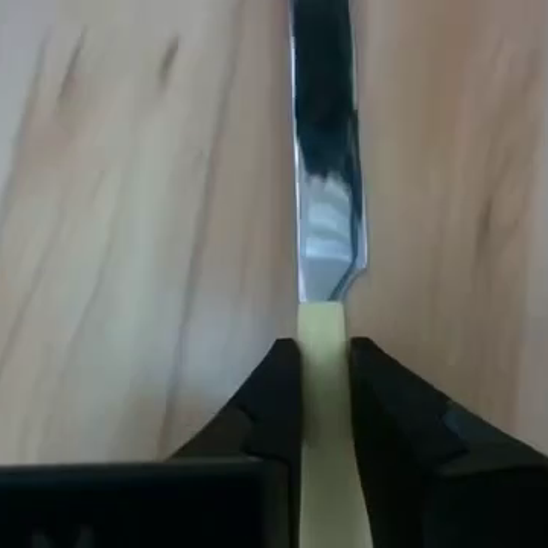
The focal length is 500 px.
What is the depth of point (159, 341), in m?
0.103
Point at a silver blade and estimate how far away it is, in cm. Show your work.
Location: (331, 210)
Opposite edges: (294, 151), (358, 149)
Span in pixels = √((358 - 294)² + (151 - 149)²) = 64 px
Actual span ≈ 1.3 cm
Distance from the camera = focal length × actual span / span in pixels = 500 × 1.3 / 64 = 10.2 cm
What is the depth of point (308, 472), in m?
0.094
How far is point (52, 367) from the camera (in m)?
0.105
